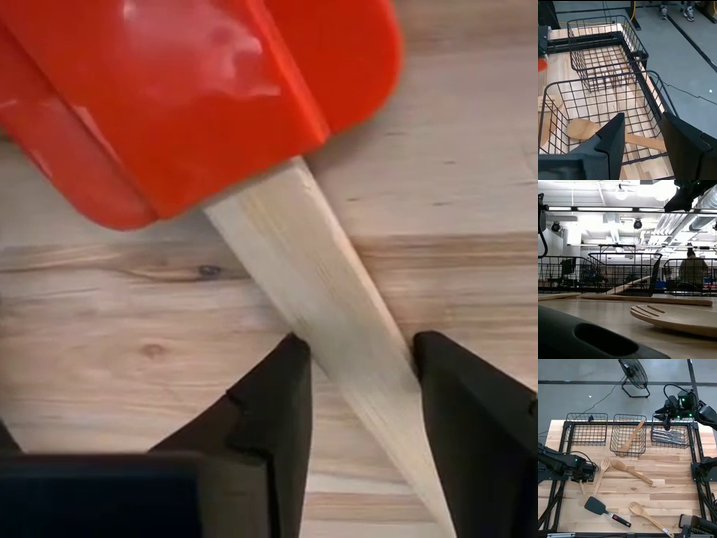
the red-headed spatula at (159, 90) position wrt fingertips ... left: 0.031m, up: 0.056m and back: 0.027m
